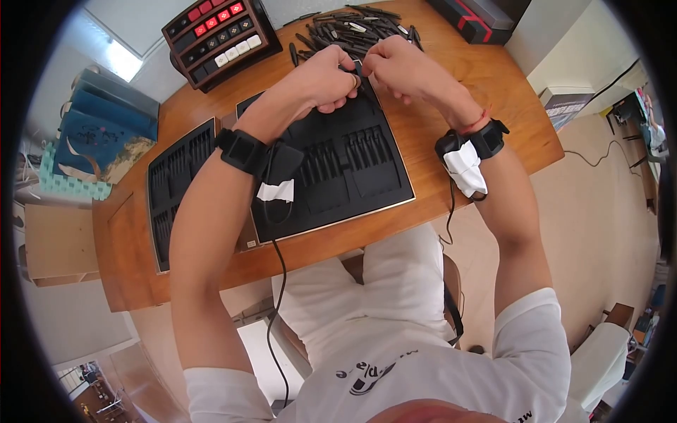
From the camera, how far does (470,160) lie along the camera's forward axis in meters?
0.213

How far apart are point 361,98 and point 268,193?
0.626ft

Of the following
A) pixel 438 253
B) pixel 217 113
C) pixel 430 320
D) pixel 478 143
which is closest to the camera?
pixel 478 143

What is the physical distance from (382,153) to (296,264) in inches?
7.71

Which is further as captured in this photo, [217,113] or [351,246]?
[217,113]

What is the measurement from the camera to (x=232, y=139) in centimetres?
18.2

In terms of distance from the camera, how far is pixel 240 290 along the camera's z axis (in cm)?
123.0

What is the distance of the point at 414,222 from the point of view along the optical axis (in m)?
0.291

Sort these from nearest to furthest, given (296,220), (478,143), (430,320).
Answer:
1. (478,143)
2. (296,220)
3. (430,320)

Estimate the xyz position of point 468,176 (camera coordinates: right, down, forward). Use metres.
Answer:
(0.144, -0.040, 0.222)

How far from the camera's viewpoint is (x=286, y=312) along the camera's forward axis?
510 millimetres

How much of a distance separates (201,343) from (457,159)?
34.0 centimetres

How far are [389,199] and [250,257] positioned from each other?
0.221m

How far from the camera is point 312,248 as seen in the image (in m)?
0.292

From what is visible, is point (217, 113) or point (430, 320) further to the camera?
point (430, 320)

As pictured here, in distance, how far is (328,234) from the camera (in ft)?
0.956

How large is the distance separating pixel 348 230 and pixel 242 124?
18.8cm

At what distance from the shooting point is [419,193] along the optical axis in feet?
0.949

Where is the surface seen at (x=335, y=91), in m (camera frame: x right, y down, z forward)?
(-0.012, -0.134, 0.217)

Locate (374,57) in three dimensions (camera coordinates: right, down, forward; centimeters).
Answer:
(3.6, -19.6, 22.3)

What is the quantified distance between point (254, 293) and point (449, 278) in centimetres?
117.6

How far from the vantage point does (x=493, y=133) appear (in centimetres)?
19.4
